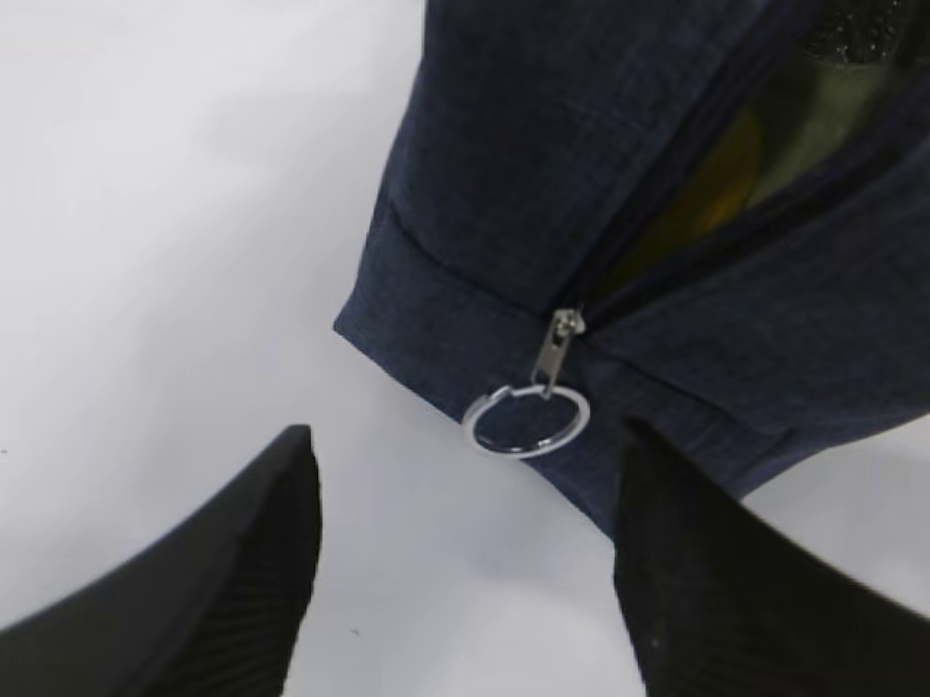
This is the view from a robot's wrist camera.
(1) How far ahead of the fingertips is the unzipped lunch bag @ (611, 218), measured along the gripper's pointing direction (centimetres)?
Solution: About 2.4 cm along the axis.
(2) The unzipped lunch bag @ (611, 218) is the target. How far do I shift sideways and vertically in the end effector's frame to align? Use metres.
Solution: It's 0.027 m to the right and 0.037 m up.
